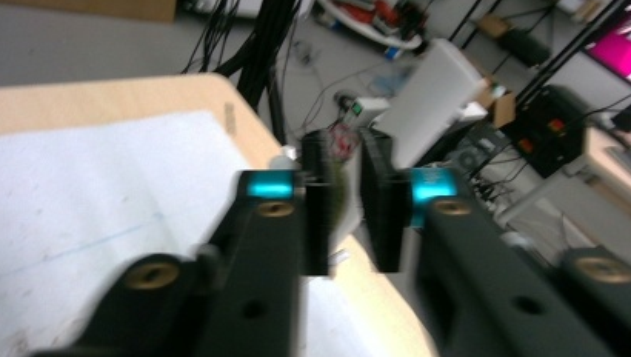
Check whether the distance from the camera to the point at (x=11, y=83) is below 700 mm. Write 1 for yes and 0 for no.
0
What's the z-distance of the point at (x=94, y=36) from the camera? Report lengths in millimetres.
The depth is 1437 mm.
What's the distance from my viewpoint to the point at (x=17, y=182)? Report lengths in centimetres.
27.5 cm or so.
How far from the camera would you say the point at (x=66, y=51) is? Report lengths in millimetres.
Close to 1316 mm.
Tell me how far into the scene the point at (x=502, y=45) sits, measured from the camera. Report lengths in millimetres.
Depth: 2364 mm.
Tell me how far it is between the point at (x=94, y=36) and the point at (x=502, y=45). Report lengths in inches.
That's roughly 98.2 in.
